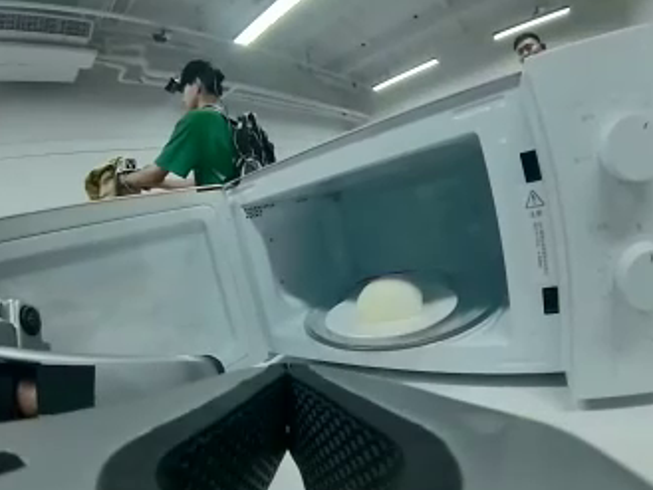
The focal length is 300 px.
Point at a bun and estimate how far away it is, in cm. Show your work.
Location: (390, 300)
Endpoints: (358, 304), (421, 294)
Size in the image = √((421 - 358)² + (304 - 294)²) = 64 px
Actual size ≈ 7.1 cm
Depth = focal length × actual size / size in the image = 300 × 7.1 / 64 = 33.3 cm
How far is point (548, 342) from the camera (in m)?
0.18
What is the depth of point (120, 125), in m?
2.95
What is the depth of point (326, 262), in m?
0.54
